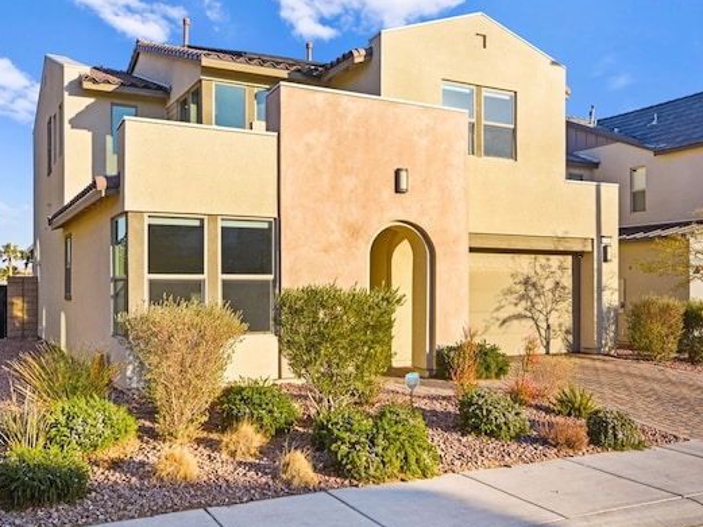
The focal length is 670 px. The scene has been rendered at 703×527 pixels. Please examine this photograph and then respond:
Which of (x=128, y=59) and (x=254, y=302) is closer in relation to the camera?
(x=254, y=302)

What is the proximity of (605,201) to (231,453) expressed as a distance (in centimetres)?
1305

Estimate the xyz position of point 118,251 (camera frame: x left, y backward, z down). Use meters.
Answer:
(4.04, -11.62, -0.21)

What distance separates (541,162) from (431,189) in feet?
13.9

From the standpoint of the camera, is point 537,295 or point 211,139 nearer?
point 211,139

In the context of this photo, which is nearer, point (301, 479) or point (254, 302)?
point (301, 479)

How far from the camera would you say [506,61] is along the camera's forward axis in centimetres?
1577

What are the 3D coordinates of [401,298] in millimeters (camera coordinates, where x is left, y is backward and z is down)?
(-727, -9731, 509)

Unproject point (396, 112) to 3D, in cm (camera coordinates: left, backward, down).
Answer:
(-88, -1313, -297)

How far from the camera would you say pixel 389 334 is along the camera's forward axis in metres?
9.42

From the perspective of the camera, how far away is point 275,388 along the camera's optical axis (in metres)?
9.40

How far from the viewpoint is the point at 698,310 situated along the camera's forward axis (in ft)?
53.8

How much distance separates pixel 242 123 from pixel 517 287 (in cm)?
776

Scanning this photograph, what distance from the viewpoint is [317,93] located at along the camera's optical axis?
1238 cm

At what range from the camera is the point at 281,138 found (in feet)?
39.4

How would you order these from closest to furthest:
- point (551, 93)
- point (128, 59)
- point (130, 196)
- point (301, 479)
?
point (301, 479), point (130, 196), point (551, 93), point (128, 59)

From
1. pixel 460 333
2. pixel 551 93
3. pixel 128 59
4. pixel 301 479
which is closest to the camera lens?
pixel 301 479

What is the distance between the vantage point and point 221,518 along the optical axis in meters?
5.89

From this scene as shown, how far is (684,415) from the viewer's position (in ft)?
34.9

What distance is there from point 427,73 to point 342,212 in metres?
4.31

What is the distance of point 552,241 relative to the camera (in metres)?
16.5

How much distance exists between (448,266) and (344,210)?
2604 millimetres

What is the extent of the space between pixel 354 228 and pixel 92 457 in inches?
261
